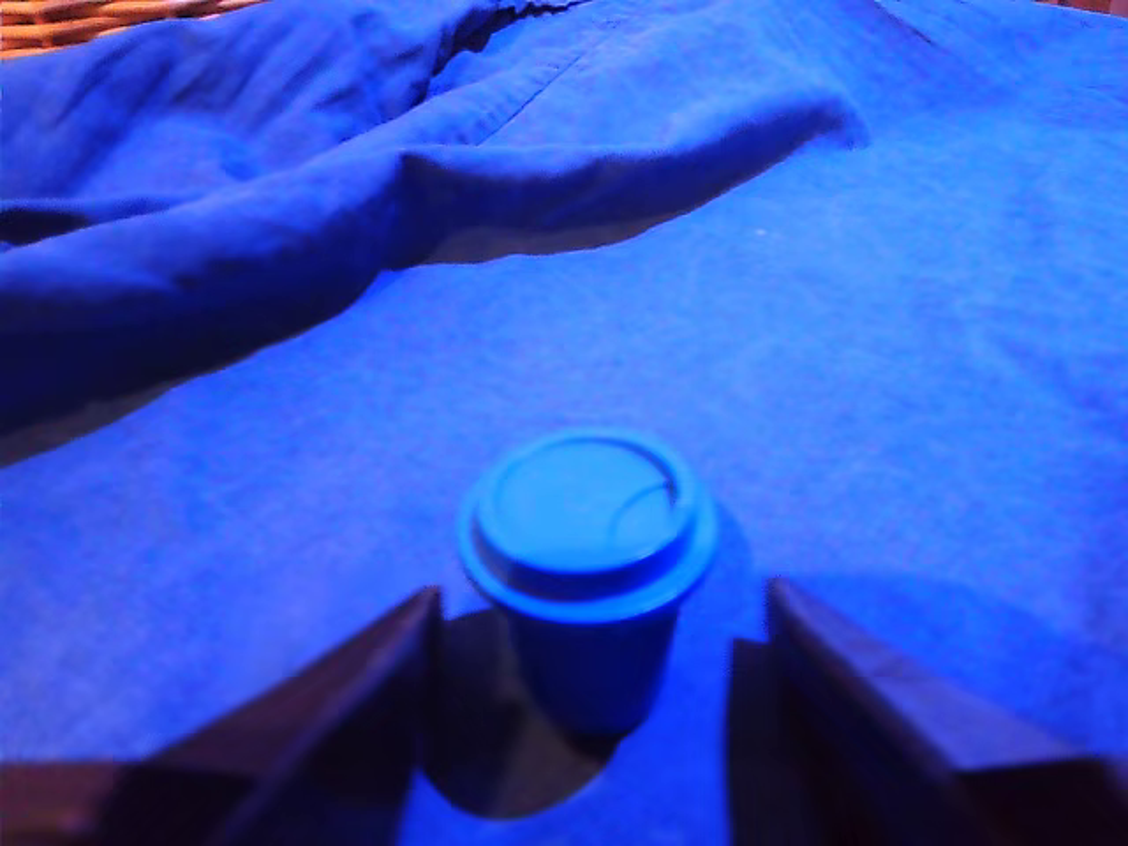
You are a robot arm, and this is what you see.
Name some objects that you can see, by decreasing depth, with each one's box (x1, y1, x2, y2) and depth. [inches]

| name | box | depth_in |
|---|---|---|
| blue cloth | [0, 0, 1128, 844] | 7.4 |
| blue cup with lid | [458, 428, 717, 735] | 4.0 |

